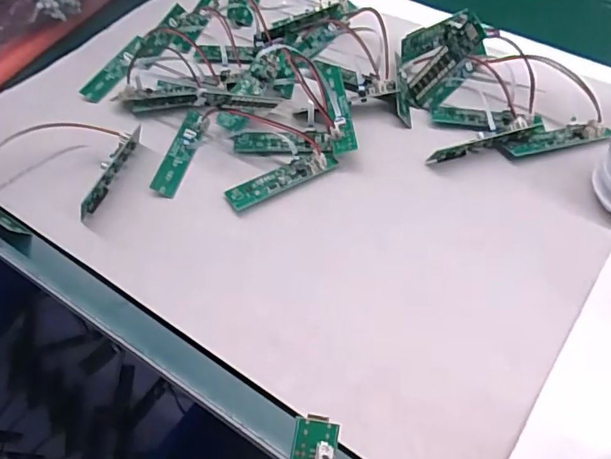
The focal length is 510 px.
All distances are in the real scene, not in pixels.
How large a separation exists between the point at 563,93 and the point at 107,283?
0.342 meters

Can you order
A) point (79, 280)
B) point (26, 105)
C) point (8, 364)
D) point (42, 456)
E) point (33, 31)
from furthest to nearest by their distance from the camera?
point (8, 364) > point (42, 456) > point (33, 31) > point (26, 105) > point (79, 280)

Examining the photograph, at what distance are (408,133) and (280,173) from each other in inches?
4.12

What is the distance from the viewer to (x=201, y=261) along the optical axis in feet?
1.067

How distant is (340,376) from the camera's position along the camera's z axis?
0.904ft

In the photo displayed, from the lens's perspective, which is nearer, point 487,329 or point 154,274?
point 487,329

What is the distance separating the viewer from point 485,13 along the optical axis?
177.3 centimetres

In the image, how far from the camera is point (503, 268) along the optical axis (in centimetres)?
31.2

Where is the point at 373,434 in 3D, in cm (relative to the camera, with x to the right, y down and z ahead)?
(3.3, 10.1, 25.3)

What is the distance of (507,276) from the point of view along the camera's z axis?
30.7cm

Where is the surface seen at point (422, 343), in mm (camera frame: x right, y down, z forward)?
(65, 63, 287)

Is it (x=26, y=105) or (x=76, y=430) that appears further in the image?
(x=76, y=430)

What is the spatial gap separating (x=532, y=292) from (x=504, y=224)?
0.053 metres

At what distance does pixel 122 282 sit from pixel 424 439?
0.194m

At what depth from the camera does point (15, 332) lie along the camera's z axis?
703mm

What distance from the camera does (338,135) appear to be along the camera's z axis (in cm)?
36.4

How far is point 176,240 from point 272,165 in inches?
3.50

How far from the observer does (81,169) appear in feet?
1.212

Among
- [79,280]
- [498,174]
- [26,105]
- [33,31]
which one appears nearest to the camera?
[79,280]

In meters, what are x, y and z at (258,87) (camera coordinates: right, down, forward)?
(-0.037, -0.112, 0.406)

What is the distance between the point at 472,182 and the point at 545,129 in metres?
0.080

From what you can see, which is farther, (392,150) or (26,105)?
(26,105)

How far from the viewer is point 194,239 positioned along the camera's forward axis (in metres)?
0.336
